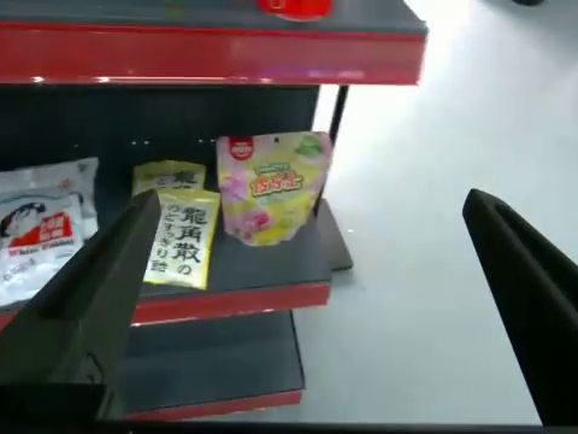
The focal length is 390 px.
camera range to the spot at column 217, row 406	93.0 cm.
distance camera to the spot at column 88, row 24	27.5 cm.
Euclidean distance the spot at column 19, row 107 to the spot at column 217, row 406	74.2 cm.
line length the spot at column 525, row 19 to the spot at column 370, row 121	184.9 cm.
